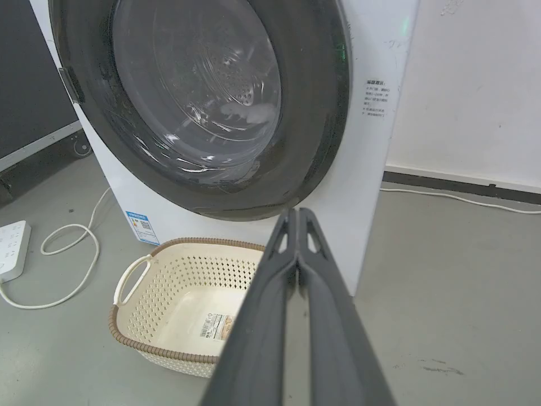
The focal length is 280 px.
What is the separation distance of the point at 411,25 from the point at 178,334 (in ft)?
2.207

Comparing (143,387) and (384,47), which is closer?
(384,47)

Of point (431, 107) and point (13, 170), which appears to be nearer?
point (431, 107)

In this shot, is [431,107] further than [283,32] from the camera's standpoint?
Yes

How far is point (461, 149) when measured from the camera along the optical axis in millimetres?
830

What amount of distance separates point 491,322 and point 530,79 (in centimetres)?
63.8

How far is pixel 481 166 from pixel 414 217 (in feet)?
0.933

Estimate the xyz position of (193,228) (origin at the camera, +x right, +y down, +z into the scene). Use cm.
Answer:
(-18.2, 5.9, 66.8)

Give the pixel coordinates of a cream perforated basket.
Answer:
(129, 282)

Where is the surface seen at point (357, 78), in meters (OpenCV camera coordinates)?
(0.110, -0.158, 0.341)

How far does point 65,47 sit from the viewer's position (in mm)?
450

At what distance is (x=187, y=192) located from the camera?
53.2cm

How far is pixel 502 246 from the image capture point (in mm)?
723

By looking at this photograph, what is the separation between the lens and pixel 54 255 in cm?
82.7

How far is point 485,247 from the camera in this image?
2.370 ft

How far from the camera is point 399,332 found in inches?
22.49

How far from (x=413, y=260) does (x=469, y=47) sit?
0.587 meters

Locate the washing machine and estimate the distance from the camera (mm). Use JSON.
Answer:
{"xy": [371, 146], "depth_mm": 387}

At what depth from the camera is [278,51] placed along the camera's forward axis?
334 millimetres
